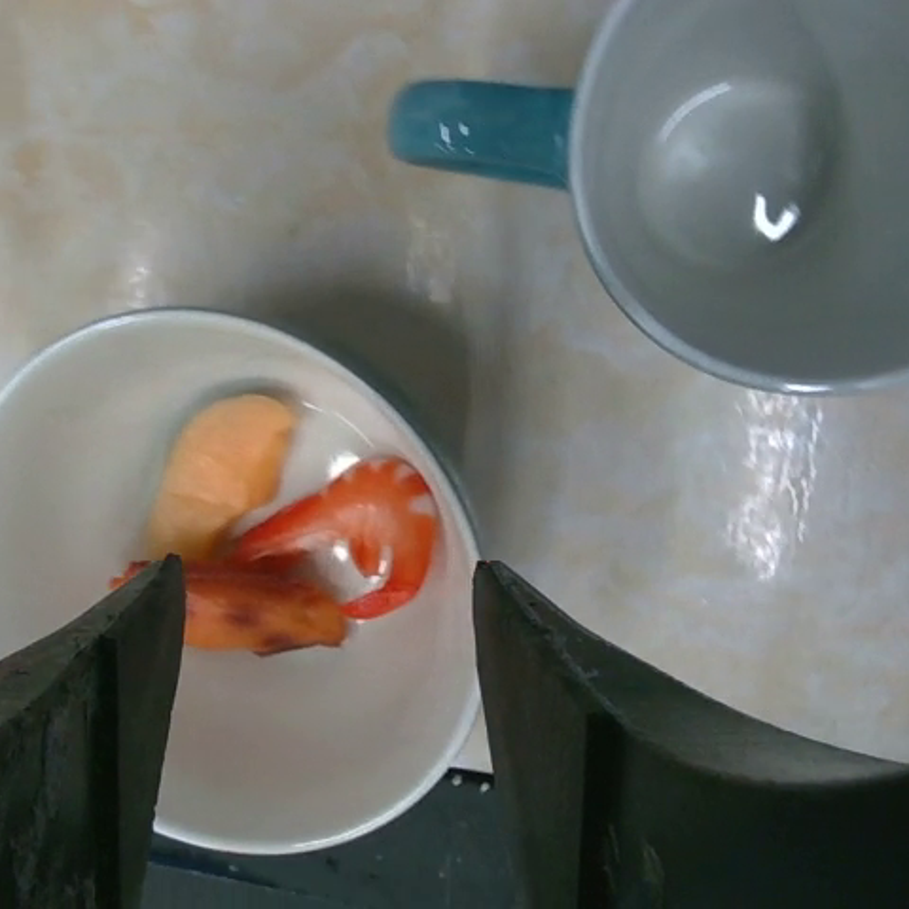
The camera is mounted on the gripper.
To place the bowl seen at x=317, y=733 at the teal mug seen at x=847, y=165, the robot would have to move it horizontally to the right in the image.
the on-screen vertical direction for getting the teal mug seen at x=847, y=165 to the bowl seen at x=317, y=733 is down
